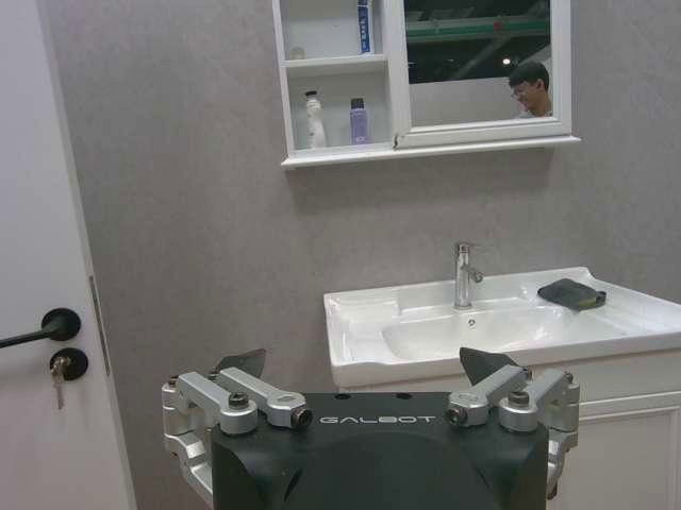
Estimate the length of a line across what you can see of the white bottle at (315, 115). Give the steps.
Physical span ≈ 13.4 cm
Edges: (314, 91), (317, 147)
Apparent span = √((317 - 314)² + (147 - 91)²) = 56 px
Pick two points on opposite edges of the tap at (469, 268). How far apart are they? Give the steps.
Physical span ≈ 17.9 cm
Edges: (469, 242), (469, 307)
Apparent span = 307 - 242 = 65 px
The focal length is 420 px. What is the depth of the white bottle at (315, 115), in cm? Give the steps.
Depth = focal length · physical span / apparent span = 420 · 13.4 / 56 = 100.5 cm
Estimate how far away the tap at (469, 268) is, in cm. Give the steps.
Depth = focal length · physical span / apparent span = 420 · 17.9 / 65 = 115.7 cm
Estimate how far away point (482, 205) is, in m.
1.166
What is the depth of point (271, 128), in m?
1.095
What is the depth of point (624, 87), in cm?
114.1
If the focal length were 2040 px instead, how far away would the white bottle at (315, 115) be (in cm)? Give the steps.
Depth = focal length · physical span / apparent span = 2040 · 13.4 / 56 = 488.1 cm
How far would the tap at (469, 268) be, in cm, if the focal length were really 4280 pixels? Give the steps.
Depth = focal length · physical span / apparent span = 4280 · 17.9 / 65 = 1178.6 cm
